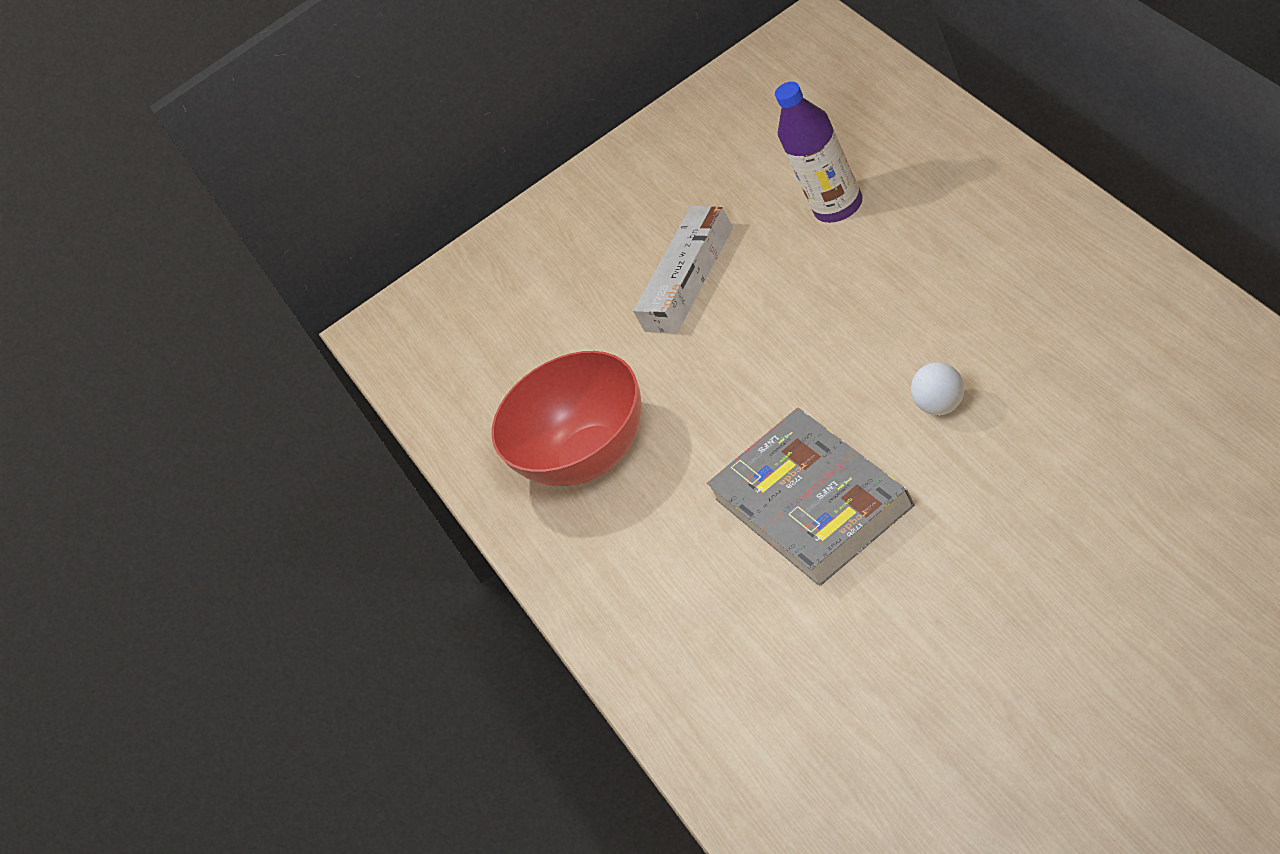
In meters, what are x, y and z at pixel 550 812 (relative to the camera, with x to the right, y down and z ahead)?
(-0.120, 0.517, 3.186)

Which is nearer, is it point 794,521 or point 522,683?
point 794,521

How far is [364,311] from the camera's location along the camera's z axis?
306.2 centimetres

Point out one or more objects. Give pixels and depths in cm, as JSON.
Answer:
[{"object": "bottle", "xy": [816, 156], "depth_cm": 275.3}, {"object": "box", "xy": [683, 269], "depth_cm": 281.4}]

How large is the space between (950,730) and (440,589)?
1.411 m

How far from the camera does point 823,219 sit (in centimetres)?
282.9

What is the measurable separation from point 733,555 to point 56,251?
2.427 metres

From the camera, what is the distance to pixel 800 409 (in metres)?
2.598

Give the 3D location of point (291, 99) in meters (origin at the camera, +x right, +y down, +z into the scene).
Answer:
(-0.435, -0.409, 2.966)

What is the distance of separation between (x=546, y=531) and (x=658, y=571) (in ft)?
0.554

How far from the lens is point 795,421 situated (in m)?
2.588

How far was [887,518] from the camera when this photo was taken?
246.8 centimetres

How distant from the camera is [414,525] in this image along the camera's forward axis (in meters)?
3.667

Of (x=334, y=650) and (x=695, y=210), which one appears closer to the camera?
(x=695, y=210)

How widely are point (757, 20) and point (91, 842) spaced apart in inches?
60.25

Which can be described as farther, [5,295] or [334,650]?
[5,295]

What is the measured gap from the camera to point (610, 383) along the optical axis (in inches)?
107.62

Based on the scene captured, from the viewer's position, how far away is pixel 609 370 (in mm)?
2726
